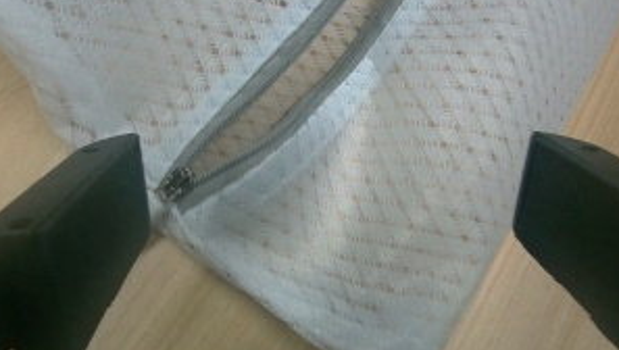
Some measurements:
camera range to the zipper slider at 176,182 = 0.129 meters
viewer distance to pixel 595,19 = 0.176 meters
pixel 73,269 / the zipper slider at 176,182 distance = 0.063 meters
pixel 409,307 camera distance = 0.130 meters
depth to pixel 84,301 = 0.070 meters
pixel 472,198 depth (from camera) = 0.145 meters
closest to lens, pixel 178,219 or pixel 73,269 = pixel 73,269
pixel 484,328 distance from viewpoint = 0.131 meters
